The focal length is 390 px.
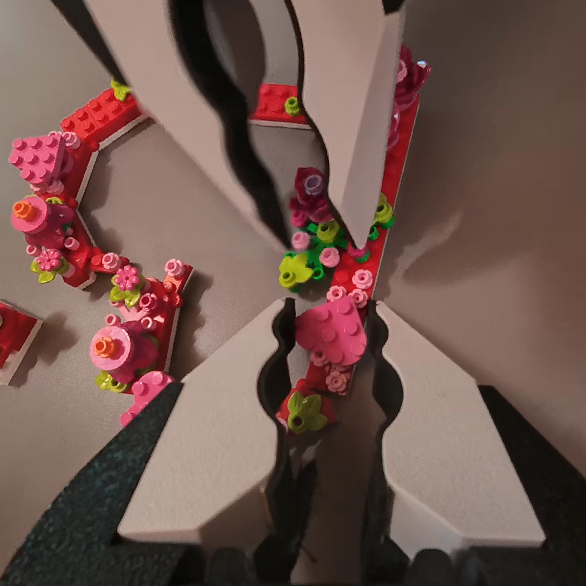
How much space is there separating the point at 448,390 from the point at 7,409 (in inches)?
7.44

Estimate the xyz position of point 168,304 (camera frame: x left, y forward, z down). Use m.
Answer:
(0.049, 0.165, 0.007)

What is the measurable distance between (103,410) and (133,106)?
143 mm

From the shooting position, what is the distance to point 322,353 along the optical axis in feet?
0.464

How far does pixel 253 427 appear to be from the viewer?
0.080 meters

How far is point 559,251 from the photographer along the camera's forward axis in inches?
5.61

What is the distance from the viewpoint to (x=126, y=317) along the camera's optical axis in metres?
0.164

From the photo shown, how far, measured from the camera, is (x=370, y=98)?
0.322 feet

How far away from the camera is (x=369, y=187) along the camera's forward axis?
11.7 centimetres

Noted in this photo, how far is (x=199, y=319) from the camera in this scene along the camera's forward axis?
0.172m

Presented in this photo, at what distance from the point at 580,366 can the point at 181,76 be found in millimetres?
151

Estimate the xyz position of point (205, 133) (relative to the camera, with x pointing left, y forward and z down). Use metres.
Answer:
(0.023, 0.118, -0.042)

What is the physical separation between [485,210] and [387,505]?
0.423ft

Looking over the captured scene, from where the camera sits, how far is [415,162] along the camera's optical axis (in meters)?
0.171

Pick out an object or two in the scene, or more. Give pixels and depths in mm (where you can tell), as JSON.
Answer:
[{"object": "long red Lego strip", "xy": [394, 166]}, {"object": "pink heart brick", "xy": [332, 337], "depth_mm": 135}]
